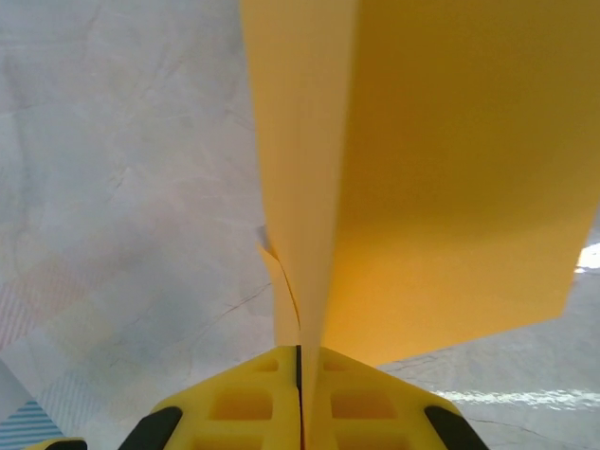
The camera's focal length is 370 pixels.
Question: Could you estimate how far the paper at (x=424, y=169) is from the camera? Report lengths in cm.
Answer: 10

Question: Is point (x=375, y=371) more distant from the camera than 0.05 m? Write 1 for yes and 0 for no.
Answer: 1

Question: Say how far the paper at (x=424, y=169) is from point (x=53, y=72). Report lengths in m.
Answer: 0.16

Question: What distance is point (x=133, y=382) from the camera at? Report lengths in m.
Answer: 0.29

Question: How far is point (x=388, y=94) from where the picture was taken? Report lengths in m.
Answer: 0.09

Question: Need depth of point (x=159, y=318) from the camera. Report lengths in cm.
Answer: 22

